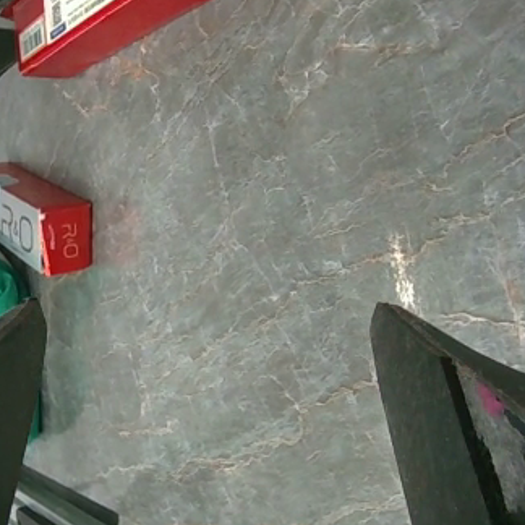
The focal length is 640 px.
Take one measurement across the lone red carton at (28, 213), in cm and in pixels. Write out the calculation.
Actual size ~ 6.3 cm
Endpoints: (9, 250), (46, 179)
Size in pixels = sqrt((46 - 9)**2 + (250 - 179)**2) = 80 px
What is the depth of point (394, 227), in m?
0.245
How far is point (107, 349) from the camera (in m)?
0.458
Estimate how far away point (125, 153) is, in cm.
41.1
